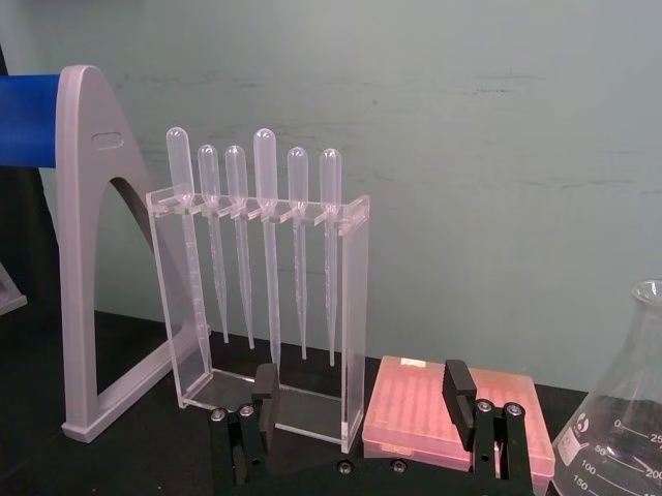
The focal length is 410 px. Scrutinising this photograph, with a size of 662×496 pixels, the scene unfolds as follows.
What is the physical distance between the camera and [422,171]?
59.6 centimetres

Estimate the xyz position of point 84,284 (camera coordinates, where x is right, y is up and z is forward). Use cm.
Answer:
(-18.1, -2.6, 29.8)

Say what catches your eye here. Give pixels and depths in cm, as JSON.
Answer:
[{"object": "pink tip box", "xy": [410, 408], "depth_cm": 27.1}]

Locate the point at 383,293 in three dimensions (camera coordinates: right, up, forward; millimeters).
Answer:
(90, -77, 696)

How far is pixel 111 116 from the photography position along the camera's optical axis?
1.000 feet

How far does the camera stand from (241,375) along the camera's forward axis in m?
0.379

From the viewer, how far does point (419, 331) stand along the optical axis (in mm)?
704

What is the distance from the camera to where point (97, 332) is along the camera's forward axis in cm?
47.1

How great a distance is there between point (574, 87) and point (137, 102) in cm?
68.7

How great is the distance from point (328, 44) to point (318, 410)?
0.492 metres

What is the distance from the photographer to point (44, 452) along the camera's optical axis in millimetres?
312

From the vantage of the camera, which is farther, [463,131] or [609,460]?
[463,131]

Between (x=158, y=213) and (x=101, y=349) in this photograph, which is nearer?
(x=158, y=213)

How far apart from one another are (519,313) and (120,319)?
1.860ft

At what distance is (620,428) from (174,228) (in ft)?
1.027

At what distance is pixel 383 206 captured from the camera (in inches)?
25.15

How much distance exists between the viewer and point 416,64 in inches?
21.61

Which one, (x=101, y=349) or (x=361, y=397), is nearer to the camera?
(x=361, y=397)
